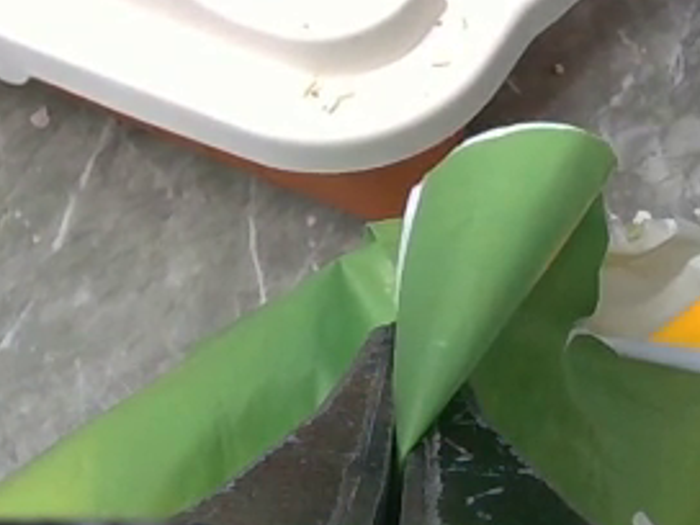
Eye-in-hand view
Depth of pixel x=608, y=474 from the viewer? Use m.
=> Maybe 0.172 m.
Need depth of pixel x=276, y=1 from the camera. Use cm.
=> Estimated at 28.5 cm.
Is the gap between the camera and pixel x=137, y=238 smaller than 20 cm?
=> no
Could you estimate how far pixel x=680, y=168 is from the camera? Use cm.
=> Pixel x=680, y=168 sits about 38.3 cm away.
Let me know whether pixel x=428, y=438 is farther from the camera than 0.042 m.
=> yes
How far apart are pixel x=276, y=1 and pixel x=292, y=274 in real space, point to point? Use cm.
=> 13.1 cm or so.
